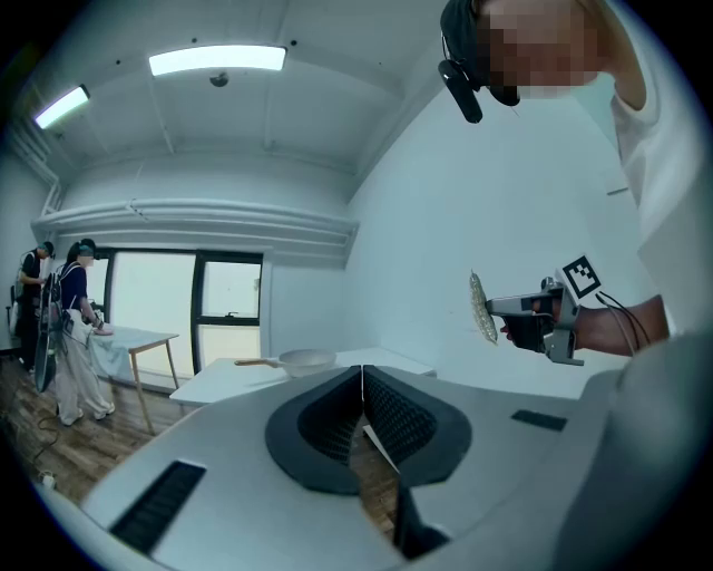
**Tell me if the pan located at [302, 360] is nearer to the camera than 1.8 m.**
yep

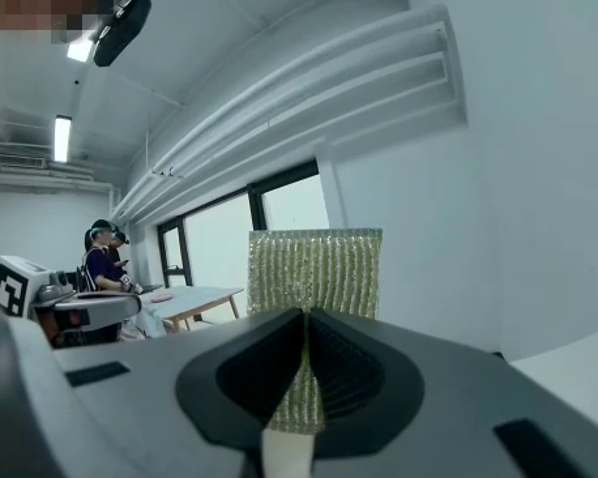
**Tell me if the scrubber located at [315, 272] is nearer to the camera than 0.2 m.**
yep

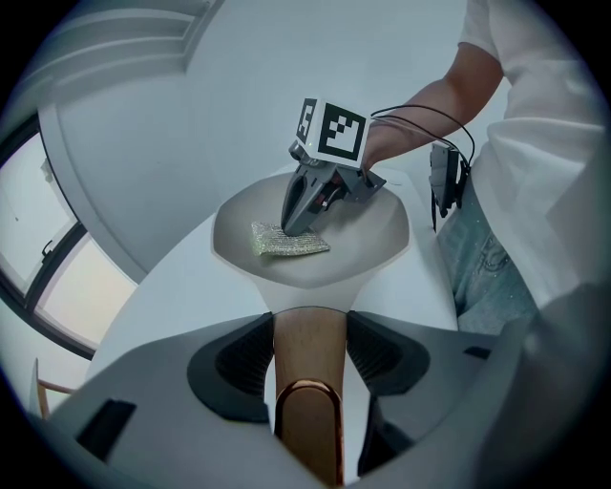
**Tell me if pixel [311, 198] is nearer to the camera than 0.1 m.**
nope

